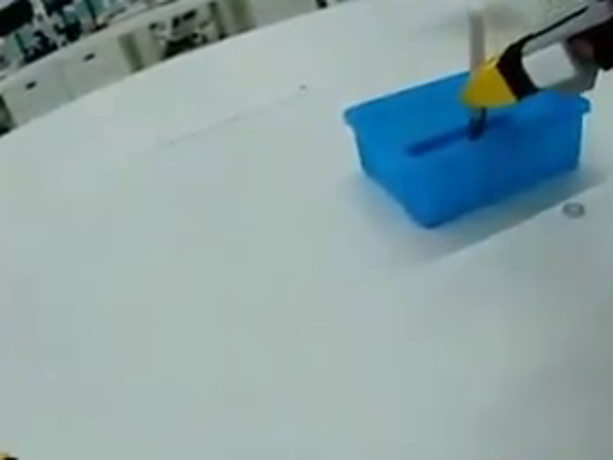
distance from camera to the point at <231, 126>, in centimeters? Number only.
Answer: 54.6
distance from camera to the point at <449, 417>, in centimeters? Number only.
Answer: 19.6
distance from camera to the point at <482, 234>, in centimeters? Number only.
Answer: 29.0
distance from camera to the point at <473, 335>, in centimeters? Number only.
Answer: 22.9
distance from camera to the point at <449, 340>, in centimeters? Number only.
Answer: 23.1
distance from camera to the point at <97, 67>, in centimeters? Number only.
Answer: 234.8
